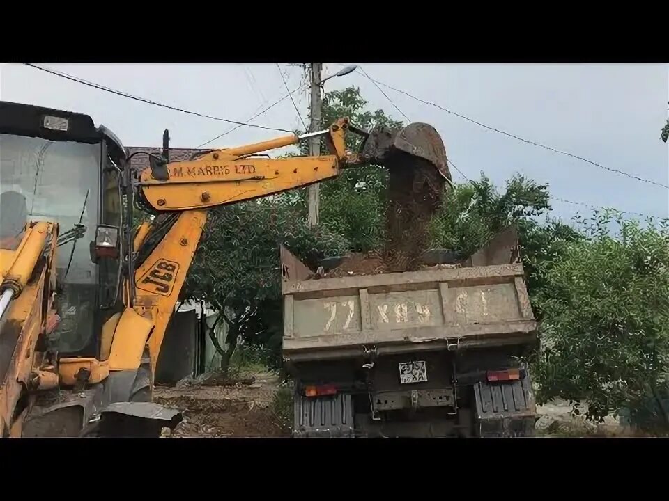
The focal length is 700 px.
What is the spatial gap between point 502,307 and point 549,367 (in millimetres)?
2027

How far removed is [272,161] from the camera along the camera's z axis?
19.4ft

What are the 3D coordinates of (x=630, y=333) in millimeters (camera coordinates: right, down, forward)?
(2493, 702, 5918)

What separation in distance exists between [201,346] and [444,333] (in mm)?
7134

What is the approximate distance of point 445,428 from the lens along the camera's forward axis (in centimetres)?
529

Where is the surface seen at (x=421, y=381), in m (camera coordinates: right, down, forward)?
(0.62, 0.94, 5.01)

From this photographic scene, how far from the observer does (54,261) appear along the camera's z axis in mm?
4488

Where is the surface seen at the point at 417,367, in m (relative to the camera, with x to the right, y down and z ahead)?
(0.59, 0.83, 4.98)

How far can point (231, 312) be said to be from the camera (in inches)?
403

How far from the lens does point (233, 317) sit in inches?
404

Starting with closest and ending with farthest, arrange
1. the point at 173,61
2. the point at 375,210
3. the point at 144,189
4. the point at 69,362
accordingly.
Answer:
the point at 173,61, the point at 69,362, the point at 144,189, the point at 375,210

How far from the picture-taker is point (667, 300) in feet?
19.1

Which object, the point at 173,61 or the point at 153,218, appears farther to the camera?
the point at 153,218

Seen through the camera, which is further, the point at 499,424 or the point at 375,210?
the point at 375,210

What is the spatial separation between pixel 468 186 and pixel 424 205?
20.9 ft

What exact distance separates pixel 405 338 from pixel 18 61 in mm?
2931

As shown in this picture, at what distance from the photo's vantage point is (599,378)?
20.6ft

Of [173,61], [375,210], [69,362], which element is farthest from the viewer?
[375,210]

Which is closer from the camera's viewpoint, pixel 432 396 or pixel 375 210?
pixel 432 396

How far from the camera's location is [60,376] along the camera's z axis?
4.68m

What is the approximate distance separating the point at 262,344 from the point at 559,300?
15.6 feet

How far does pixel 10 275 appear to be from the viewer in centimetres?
377

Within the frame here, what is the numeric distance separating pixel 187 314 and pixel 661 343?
22.5 ft
